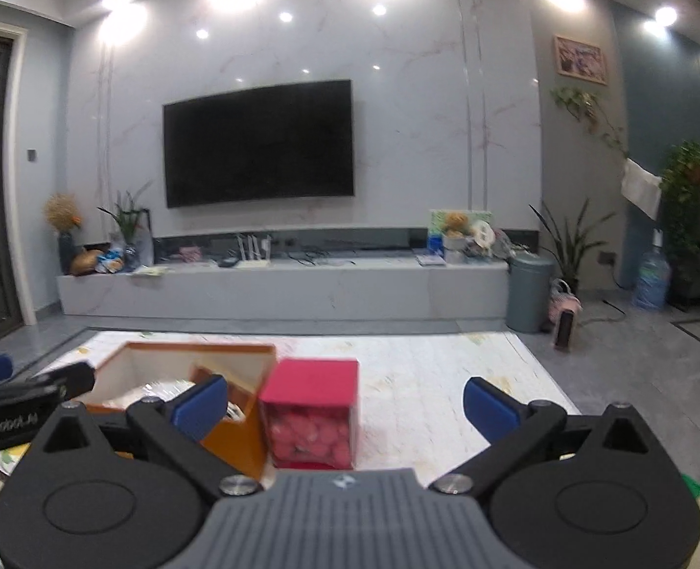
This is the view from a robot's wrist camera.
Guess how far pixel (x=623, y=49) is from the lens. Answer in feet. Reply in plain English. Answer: Relative to the camera, pixel (x=623, y=49) sits at a depth of 5.5 feet.
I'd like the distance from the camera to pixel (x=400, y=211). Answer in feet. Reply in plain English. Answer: Pixel (x=400, y=211) appears at a camera distance of 6.8 feet.
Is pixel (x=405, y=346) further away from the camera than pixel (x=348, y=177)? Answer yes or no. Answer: No
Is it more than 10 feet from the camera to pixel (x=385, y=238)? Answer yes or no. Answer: No
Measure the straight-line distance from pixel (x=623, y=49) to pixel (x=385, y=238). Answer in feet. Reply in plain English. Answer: A straight line from pixel (x=623, y=49) to pixel (x=385, y=238) would be 7.6 feet long.
